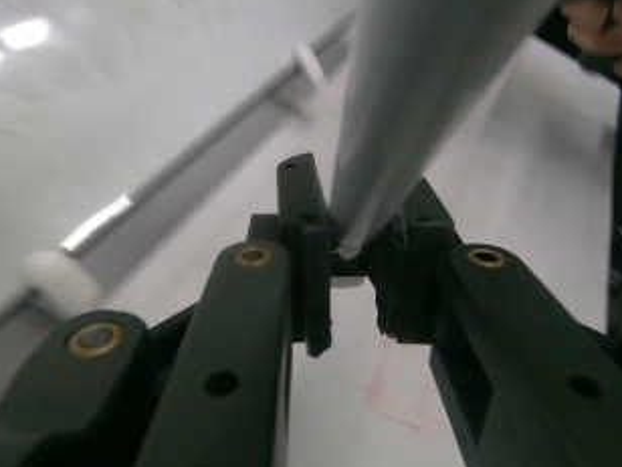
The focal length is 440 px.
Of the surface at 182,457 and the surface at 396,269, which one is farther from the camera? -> The surface at 396,269 is further away.
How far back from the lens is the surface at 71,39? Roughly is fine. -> About 0.15 metres from the camera.
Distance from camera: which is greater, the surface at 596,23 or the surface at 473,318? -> The surface at 596,23 is further away.
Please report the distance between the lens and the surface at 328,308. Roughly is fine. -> About 0.09 metres.
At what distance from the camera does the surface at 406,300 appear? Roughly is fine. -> The camera is 0.09 metres from the surface at 406,300.
